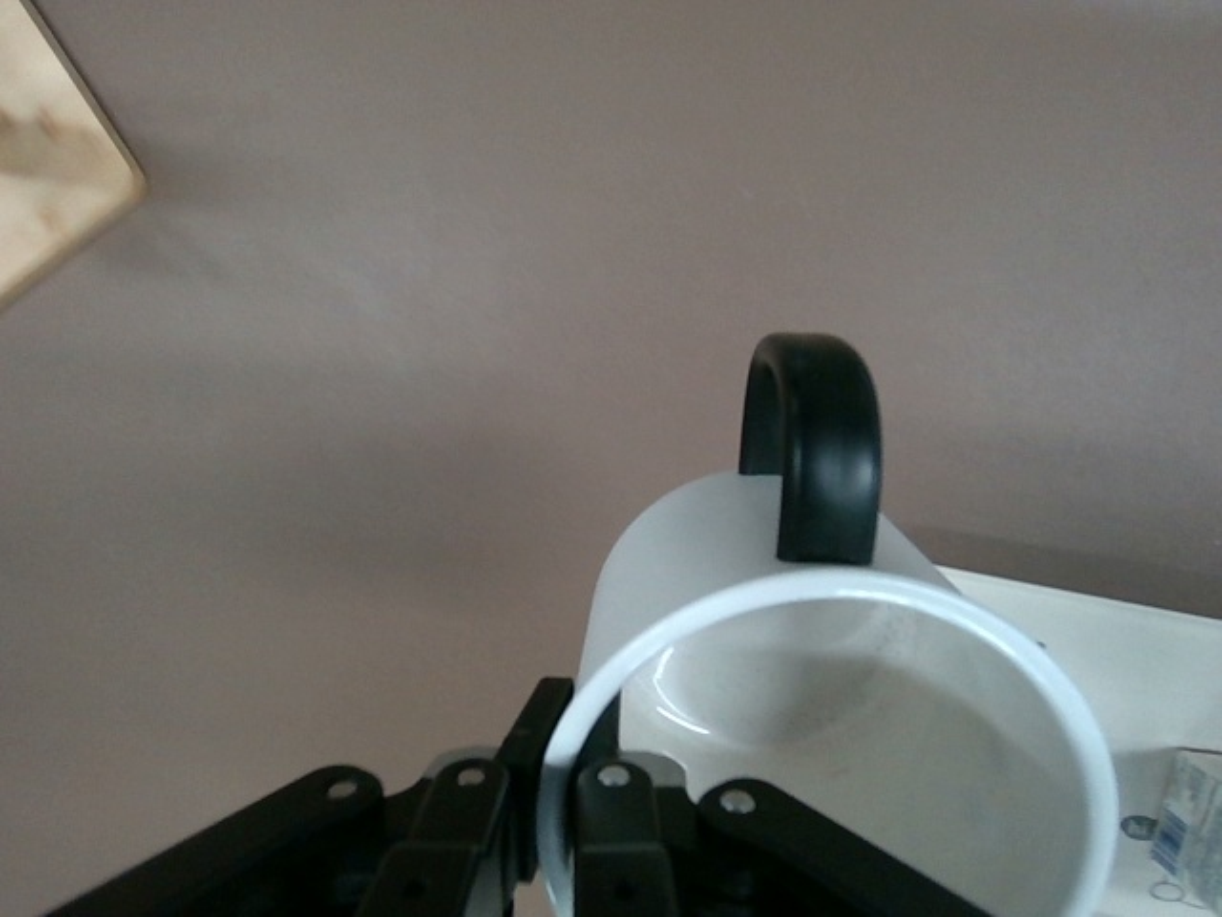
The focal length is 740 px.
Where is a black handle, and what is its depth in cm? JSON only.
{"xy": [816, 446], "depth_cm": 11.9}
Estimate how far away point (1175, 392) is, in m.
0.417
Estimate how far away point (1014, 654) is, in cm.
11.7
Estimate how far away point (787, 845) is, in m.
0.100
